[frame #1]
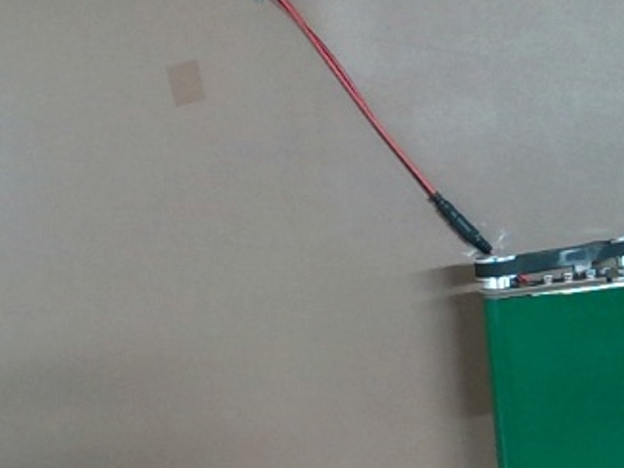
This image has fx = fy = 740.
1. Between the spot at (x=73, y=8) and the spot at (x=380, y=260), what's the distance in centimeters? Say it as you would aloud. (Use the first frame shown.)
twenty-nine centimetres
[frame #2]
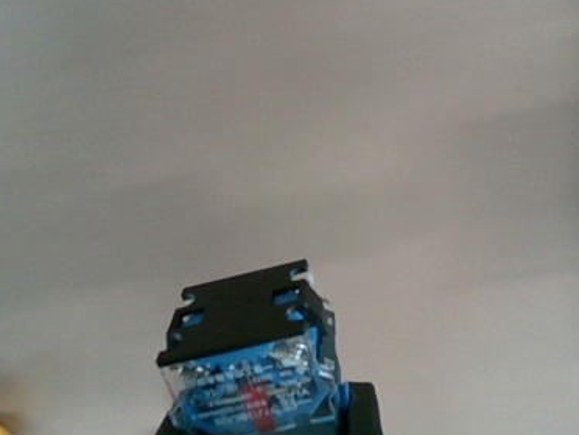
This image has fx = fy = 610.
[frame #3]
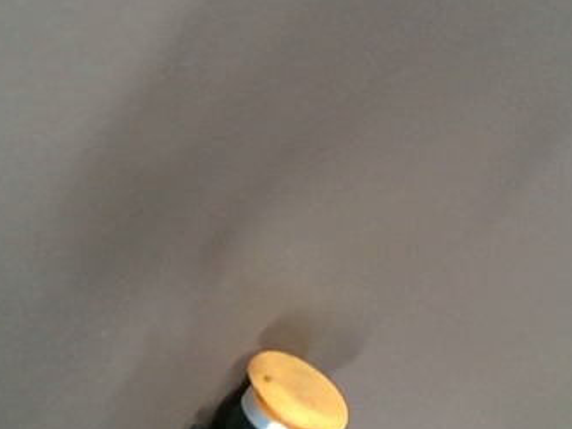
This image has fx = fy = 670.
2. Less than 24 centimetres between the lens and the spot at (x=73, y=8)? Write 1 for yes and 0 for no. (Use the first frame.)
0
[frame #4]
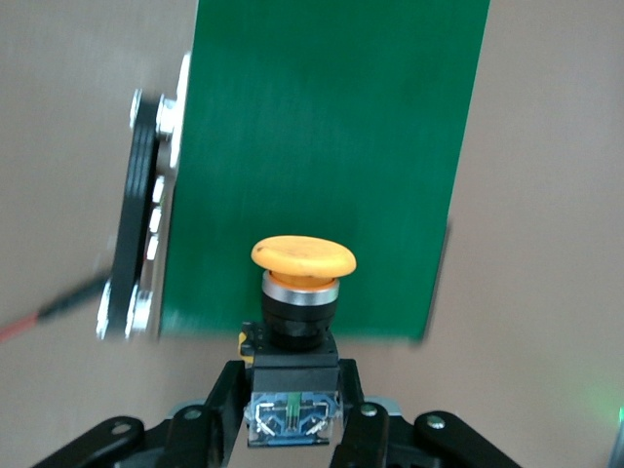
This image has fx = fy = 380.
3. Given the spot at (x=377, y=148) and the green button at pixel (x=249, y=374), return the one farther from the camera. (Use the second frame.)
the spot at (x=377, y=148)
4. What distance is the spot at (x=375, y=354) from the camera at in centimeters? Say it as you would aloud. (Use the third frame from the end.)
thirty centimetres
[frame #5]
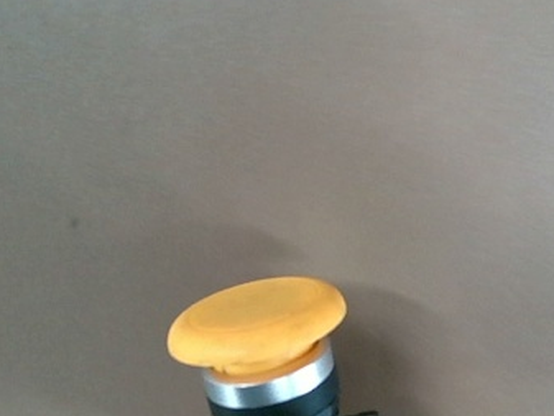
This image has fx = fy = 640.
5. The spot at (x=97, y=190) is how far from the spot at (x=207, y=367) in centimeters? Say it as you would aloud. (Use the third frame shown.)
seven centimetres
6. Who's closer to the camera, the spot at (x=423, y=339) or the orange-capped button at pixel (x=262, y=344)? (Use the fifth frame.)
the orange-capped button at pixel (x=262, y=344)
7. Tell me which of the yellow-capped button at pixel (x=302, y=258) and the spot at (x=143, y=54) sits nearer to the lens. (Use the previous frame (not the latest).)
the yellow-capped button at pixel (x=302, y=258)
